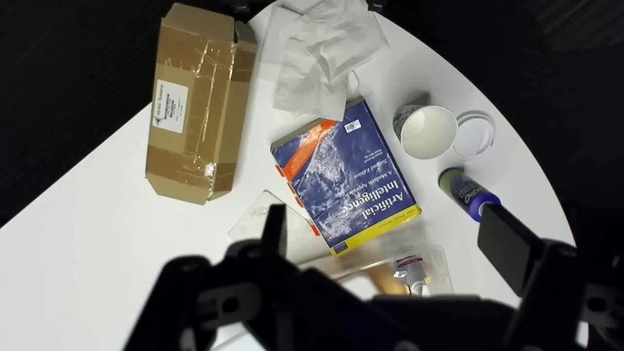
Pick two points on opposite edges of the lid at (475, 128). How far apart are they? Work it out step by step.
Physical size ~ 8.4 cm
Endpoints: (471, 156), (478, 111)
Apparent size = sqrt((478 - 471)**2 + (156 - 111)**2) = 46 px
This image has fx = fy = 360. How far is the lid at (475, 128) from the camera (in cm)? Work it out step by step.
Distance from the camera = focal length * physical size / apparent size = 360 * 8.4 / 46 = 65.7 cm
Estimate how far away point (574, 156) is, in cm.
146.5
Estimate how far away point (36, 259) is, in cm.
70.1
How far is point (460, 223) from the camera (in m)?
0.732
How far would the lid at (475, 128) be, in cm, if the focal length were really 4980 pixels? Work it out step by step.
Distance from the camera = focal length * physical size / apparent size = 4980 * 8.4 / 46 = 909.4 cm
